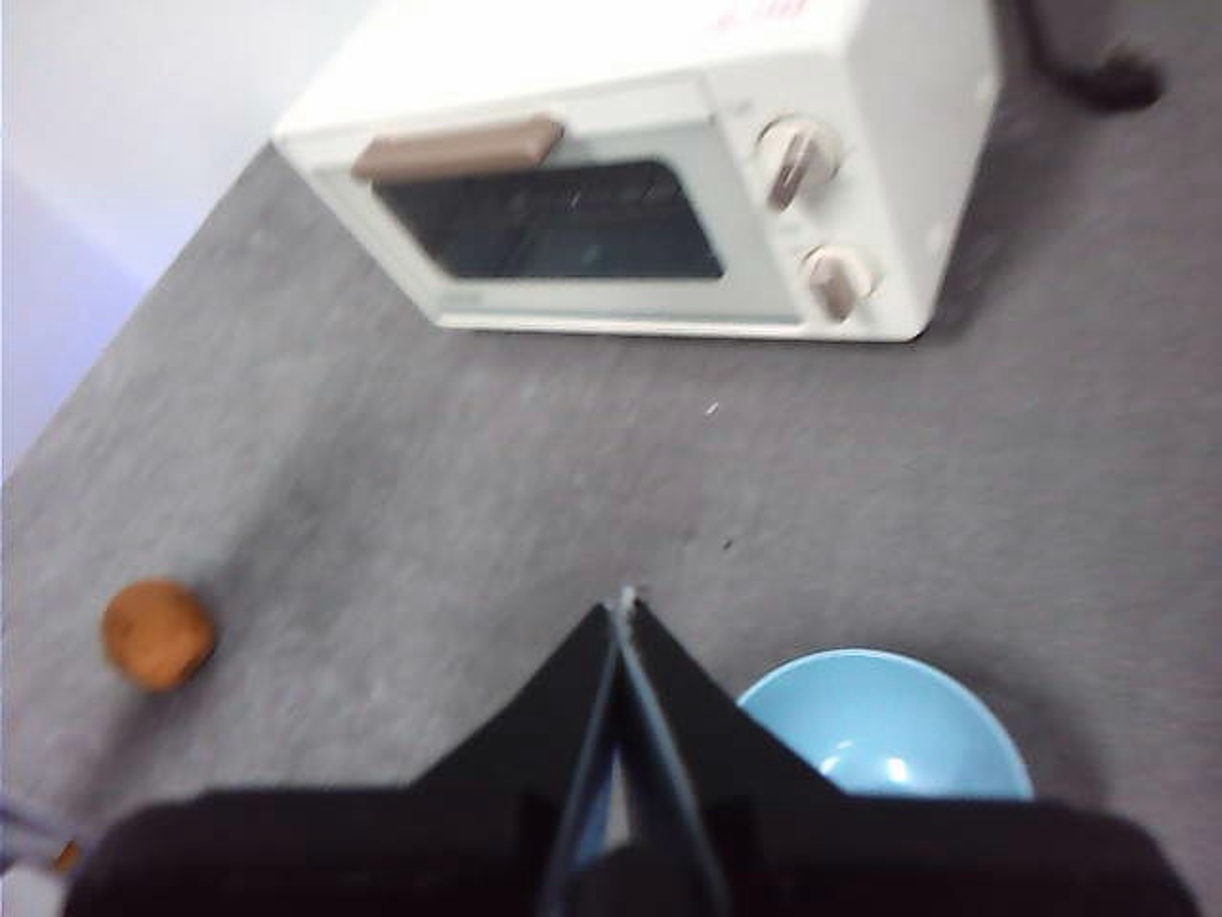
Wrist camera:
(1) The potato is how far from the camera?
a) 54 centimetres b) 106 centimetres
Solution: a)
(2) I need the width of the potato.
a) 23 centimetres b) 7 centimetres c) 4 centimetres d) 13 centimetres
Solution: b)
